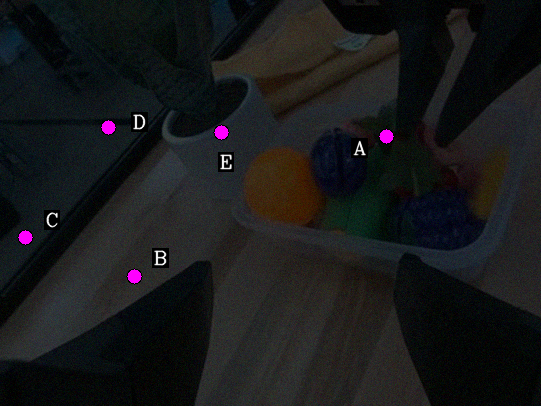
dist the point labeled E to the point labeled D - 290 cm
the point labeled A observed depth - 27 cm
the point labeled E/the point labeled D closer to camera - the point labeled E
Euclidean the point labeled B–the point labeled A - 25 cm
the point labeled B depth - 39 cm
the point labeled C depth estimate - 242 cm
